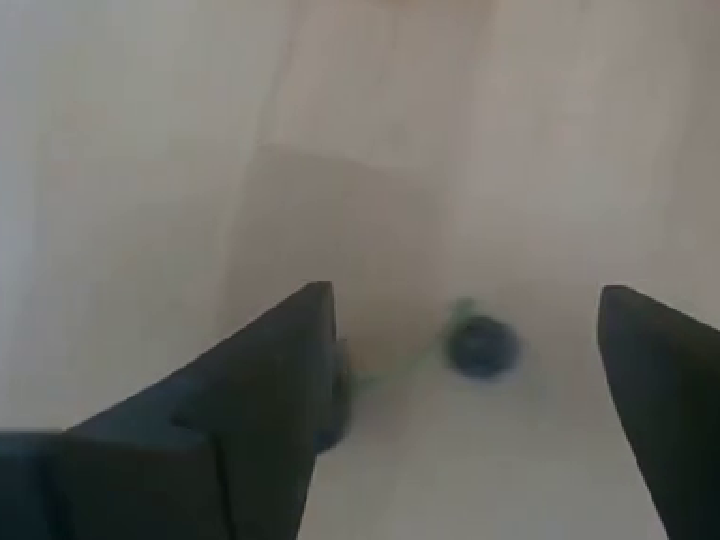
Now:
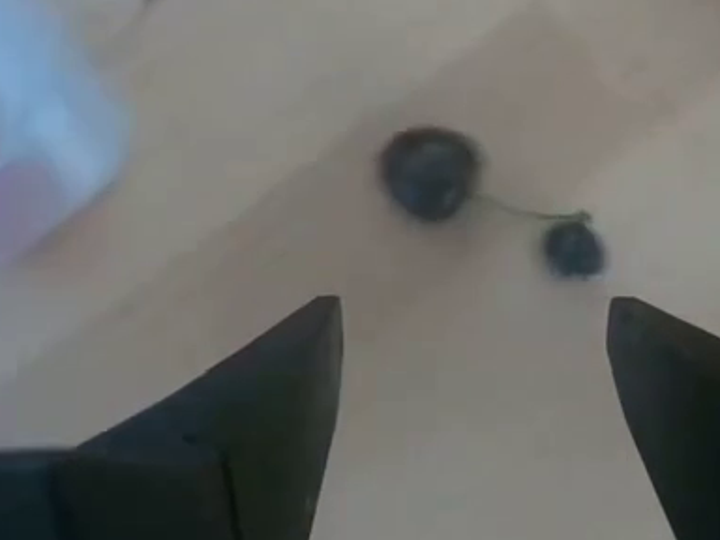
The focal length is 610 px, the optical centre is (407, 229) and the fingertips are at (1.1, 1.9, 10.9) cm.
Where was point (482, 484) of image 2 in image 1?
out of view
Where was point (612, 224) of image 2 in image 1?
[497, 294]
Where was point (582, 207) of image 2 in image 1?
[459, 296]
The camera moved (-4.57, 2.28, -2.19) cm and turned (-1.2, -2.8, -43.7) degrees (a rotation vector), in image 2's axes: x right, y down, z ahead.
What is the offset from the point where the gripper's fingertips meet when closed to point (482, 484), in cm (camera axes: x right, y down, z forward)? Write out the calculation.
Match in image 1: out of view, so can't triangulate
Estimated depth ≈ 15.4 cm
Right of the camera = (x - centre x) · depth / focal length = (482 - 407) · 15.4 / 610 = 1.9 cm
Down from the camera = (y - centre y) · depth / focal length = (484 - 229) · 15.4 / 610 = 6.4 cm
From the fingertips = (right, down, depth) - fingertips = (1.9, 6.4, 15.4) - (1.1, 1.9, 10.9) = (0.8, 4.5, 4.5) cm
Would the fingertips close on that exact spot? no
